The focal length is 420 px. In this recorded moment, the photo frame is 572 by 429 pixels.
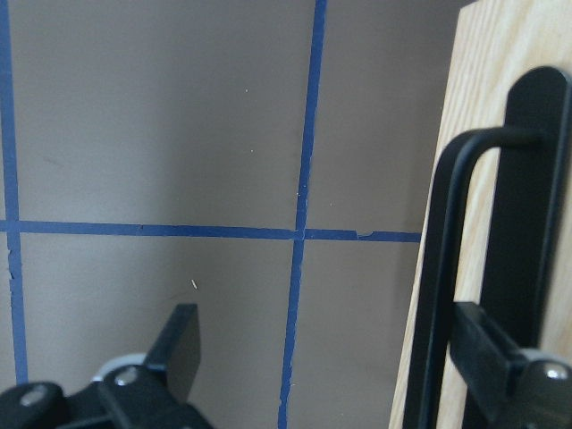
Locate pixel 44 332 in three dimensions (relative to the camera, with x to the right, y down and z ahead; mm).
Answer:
(-216, 103, 361)

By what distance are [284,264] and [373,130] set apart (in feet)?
0.47

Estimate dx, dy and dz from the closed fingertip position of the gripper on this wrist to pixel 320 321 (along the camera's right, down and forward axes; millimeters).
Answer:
(14, 65, 241)

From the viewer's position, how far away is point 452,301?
136 mm

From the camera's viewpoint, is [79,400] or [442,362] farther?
[442,362]

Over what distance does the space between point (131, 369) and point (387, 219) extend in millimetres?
315

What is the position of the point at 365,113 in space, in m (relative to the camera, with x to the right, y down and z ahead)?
(0.062, -0.087, 0.363)

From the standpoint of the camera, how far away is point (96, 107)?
0.33m

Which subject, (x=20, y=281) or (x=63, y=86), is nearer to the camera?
(x=63, y=86)

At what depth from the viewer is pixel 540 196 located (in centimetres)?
15.4

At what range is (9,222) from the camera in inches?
13.25

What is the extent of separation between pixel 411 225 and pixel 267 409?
22.9cm

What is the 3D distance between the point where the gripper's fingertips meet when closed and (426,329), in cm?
3.8

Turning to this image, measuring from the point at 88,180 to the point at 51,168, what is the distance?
1.12 inches

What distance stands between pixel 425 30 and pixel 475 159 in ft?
0.87

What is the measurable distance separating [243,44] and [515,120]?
0.764ft

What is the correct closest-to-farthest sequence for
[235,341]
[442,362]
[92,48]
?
[442,362]
[92,48]
[235,341]

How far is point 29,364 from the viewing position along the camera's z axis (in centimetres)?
36.5

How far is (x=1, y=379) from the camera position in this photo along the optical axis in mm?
364

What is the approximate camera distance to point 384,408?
17.09 inches

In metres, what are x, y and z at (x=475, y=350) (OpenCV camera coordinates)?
(0.054, 0.041, 0.124)

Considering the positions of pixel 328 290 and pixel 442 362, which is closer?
pixel 442 362

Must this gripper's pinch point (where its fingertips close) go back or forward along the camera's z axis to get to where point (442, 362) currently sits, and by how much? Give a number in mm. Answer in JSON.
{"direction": "back", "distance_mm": 20}

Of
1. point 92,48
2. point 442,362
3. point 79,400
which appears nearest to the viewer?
point 79,400

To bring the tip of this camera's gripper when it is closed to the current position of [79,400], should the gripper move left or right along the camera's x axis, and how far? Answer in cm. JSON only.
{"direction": "left", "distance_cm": 6.2}

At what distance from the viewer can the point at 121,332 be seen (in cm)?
37.1

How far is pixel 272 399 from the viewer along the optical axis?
16.16 inches
